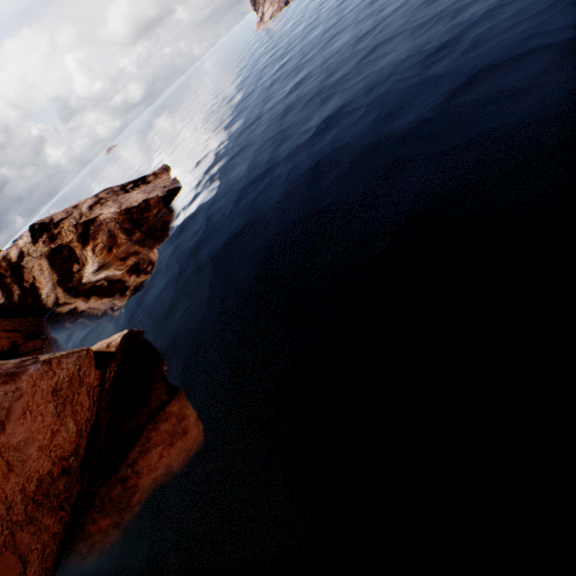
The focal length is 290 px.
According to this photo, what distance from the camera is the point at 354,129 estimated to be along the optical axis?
25.1 m

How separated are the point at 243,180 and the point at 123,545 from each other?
31.1m

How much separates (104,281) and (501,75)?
4611cm

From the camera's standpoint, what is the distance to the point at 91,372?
17.9 metres

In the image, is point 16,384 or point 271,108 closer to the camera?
point 16,384

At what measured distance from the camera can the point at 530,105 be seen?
15602mm

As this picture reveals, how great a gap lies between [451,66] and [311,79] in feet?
80.4

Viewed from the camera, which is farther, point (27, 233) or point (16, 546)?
point (27, 233)

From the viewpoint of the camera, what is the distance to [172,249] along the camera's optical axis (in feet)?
106

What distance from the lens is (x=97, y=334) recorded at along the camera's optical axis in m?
30.1

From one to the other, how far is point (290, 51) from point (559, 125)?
6563cm

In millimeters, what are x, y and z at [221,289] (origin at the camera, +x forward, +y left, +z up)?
(21945, 5076, -112)

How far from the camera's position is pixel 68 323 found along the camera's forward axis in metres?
37.6

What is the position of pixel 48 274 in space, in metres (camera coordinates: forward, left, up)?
(44.19, 36.78, 1.99)

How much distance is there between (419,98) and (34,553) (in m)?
36.6

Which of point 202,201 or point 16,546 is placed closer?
point 16,546

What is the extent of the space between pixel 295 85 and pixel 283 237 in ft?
115

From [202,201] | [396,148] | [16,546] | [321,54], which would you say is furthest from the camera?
[321,54]

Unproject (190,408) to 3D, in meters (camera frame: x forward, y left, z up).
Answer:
(16.41, 5.54, -6.86)

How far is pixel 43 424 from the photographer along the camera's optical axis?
15.2 m

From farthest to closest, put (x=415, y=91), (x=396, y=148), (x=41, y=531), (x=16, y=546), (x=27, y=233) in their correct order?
(x=27, y=233)
(x=415, y=91)
(x=396, y=148)
(x=41, y=531)
(x=16, y=546)

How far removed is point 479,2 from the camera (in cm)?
2604

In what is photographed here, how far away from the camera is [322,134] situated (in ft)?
92.4
